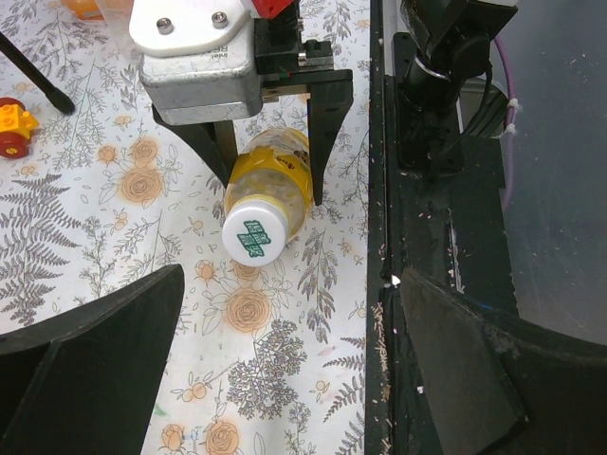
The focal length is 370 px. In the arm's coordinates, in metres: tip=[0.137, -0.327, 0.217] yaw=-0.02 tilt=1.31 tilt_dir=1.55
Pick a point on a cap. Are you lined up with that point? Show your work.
Cap: pixel (254, 234)
Going straight down, the gripper lands at: (287, 345)
Gap right in the picture ≈ -0.016 m
Gap up in the picture ≈ 0.023 m
Picture right, in the arm's axes = (cos(yaw), sin(yaw)) = (cos(-0.02), sin(-0.02)) = (1.000, -0.020)
Picture up, in the arm's axes = (-sin(yaw), cos(yaw)) = (0.020, 1.000)
Move = gap right × picture right + gap up × picture up = -0.016 × (1.000, -0.020) + 0.023 × (0.020, 1.000) = (-0.016, 0.023) m
Goal = tip + move = (0.137, -0.327) + (-0.016, 0.023) = (0.121, -0.304) m
Length of the move = √((-0.016)² + 0.023²) = 0.028 m
Lined up (within 0.02 m)? 0.028 ≥ 0.02, so no
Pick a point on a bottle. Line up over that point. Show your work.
Bottle: pixel (270, 161)
Going straight down, the gripper lands at: (287, 345)
Gap right in the picture ≈ -0.013 m
Gap up in the picture ≈ 0.083 m
Picture right, in the arm's axes = (cos(yaw), sin(yaw)) = (cos(-0.02), sin(-0.02)) = (1.000, -0.020)
Picture up, in the arm's axes = (-sin(yaw), cos(yaw)) = (0.020, 1.000)
Move = gap right × picture right + gap up × picture up = -0.013 × (1.000, -0.020) + 0.083 × (0.020, 1.000) = (-0.011, 0.083) m
Goal = tip + move = (0.137, -0.327) + (-0.011, 0.083) = (0.126, -0.244) m
Length of the move = √((-0.011)² + 0.083²) = 0.084 m
Lined up to begin with (within 0.02 m)? 0.084 ≥ 0.02, so no
